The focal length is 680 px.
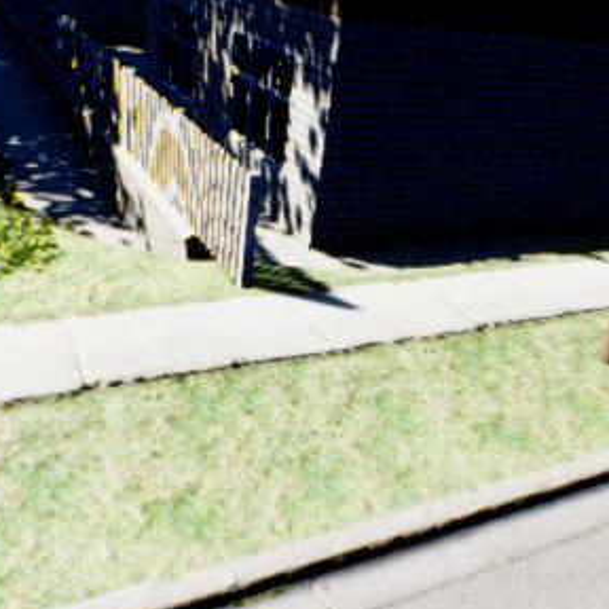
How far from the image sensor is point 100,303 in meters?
6.70

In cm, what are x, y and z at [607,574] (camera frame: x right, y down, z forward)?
(200, 178, 441)

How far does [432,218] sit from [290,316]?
593cm

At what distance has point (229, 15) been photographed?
13.0 m

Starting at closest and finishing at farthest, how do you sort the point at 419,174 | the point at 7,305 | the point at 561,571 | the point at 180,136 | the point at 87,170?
1. the point at 561,571
2. the point at 7,305
3. the point at 180,136
4. the point at 419,174
5. the point at 87,170

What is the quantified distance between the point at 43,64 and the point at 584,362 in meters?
16.2

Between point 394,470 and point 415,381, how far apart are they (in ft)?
4.10

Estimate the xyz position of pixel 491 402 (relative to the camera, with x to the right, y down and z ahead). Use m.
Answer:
(1.62, 0.85, 5.82)

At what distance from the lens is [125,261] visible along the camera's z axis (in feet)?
25.5

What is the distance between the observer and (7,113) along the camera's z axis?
16079 mm

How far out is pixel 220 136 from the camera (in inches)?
553

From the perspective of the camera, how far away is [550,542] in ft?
15.1

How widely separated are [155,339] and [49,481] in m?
1.91

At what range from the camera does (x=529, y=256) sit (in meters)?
10.1

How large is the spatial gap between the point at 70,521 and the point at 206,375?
181 cm

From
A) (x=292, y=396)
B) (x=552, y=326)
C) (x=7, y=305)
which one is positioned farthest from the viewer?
(x=552, y=326)

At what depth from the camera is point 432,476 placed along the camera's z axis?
16.0ft

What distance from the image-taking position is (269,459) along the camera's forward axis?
4.82 m

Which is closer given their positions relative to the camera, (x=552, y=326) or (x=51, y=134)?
(x=552, y=326)

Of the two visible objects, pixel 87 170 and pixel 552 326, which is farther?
pixel 87 170

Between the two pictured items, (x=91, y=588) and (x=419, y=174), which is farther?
(x=419, y=174)

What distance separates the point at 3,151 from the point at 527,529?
12.6m

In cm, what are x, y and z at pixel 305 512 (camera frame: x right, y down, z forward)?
(1, 137, 440)
